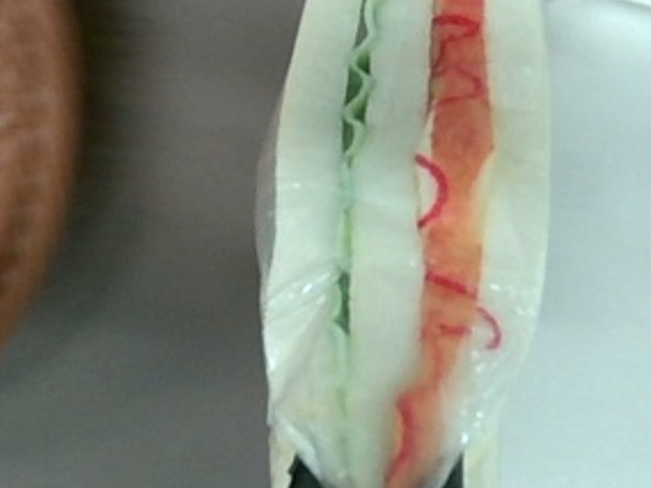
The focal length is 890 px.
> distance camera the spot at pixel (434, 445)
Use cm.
13.3 centimeters
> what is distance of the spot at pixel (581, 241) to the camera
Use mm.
313 millimeters
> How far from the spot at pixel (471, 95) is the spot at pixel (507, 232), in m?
0.026 meters
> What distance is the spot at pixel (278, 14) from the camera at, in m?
0.295 meters
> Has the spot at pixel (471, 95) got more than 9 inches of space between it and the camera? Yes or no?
no
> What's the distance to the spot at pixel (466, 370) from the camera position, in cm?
13.4 centimeters
